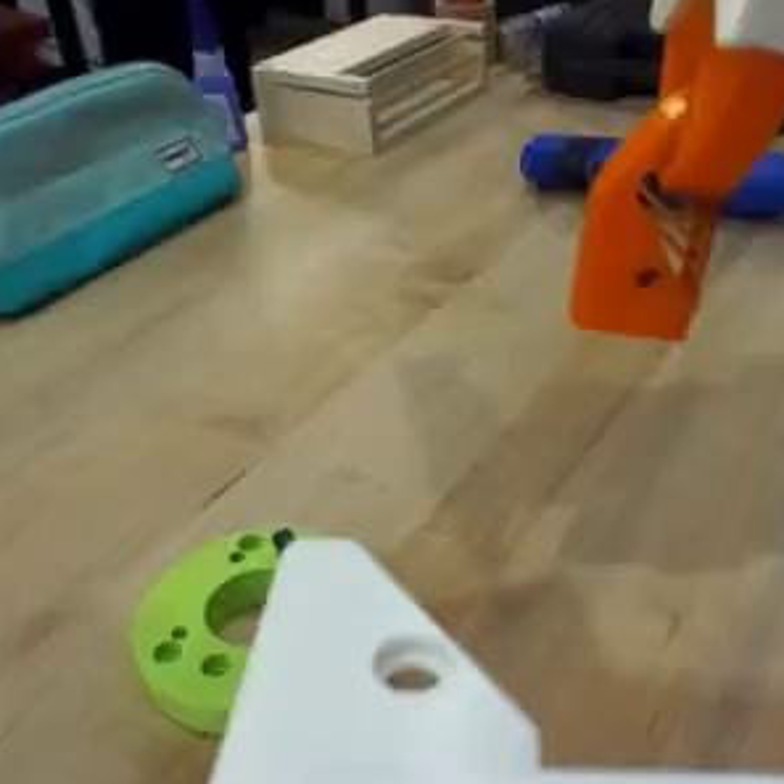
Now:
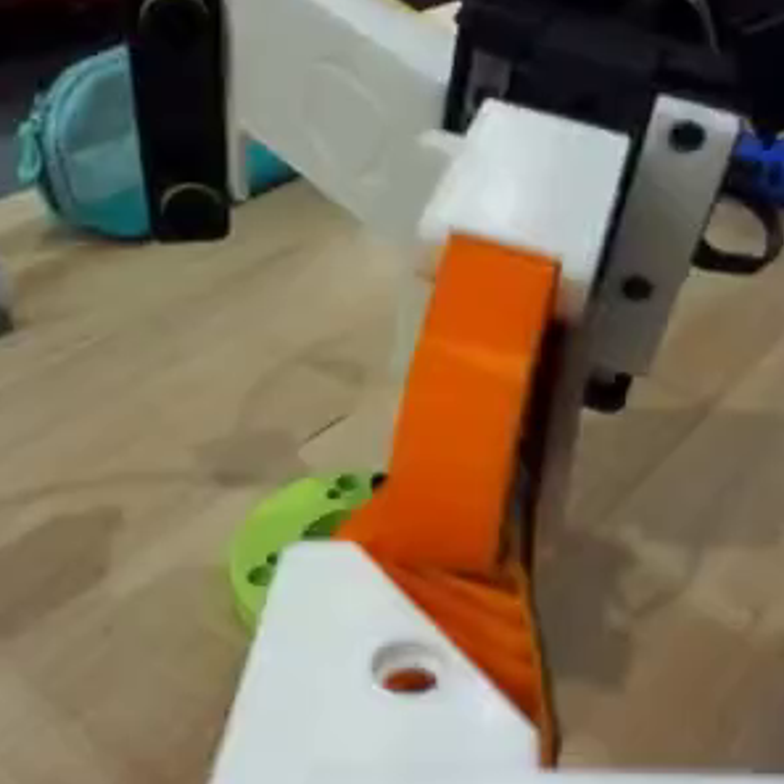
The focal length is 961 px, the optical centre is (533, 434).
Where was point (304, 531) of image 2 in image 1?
[209, 600]
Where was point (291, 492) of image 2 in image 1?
[193, 560]
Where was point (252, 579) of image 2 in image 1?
[158, 657]
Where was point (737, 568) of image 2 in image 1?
[653, 578]
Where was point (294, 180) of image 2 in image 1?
[169, 238]
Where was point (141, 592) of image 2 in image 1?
[44, 686]
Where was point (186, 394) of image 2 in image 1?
[77, 471]
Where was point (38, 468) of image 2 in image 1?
out of view
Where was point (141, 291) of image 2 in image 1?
[21, 369]
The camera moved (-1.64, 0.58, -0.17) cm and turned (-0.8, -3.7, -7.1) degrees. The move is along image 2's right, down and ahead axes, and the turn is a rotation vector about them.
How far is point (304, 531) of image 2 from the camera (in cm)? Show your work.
Same point in image 1: (209, 600)
Lens distortion: small
Corrected for the turn = (209, 600) rotated by (0.8, 3.7, 7.1) degrees = (260, 547)
Shift in x = 260 - 304 = -44 px
Pixels from centre = 260 - 533 = -273 px
Depth = (focal length · move right - pixels from centre · move ahead) / shift = (961 · (-1.64) - (-273) · (-0.17)) / (-44) = (-1576.04 - 46.41) / (-44) = -1622.45 / (-44) = 36.9 cm
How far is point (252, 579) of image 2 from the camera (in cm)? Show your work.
Same point in image 1: (158, 657)
Lens distortion: small
Corrected for the turn = (158, 657) rotated by (0.8, 3.7, 7.1) degrees = (206, 595)
Shift in x = 206 - 252 = -46 px
Pixels from centre = 206 - 533 = -327 px
Depth = (focal length · move right - pixels from centre · move ahead) / shift = (961 · (-1.64) - (-327) · (-0.17)) / (-46) = (-1576.04 - 55.59) / (-46) = -1631.63 / (-46) = 35.5 cm
